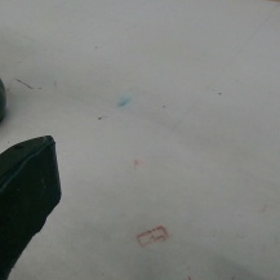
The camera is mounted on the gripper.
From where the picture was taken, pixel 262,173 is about 16cm away.
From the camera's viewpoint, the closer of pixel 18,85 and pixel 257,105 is pixel 257,105.
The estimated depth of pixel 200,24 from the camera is 31cm.
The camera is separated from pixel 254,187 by 15cm.
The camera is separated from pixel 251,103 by 20cm.
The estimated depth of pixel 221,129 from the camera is 18cm.
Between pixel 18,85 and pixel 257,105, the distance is 19cm.
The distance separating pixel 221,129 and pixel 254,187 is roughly 5cm.
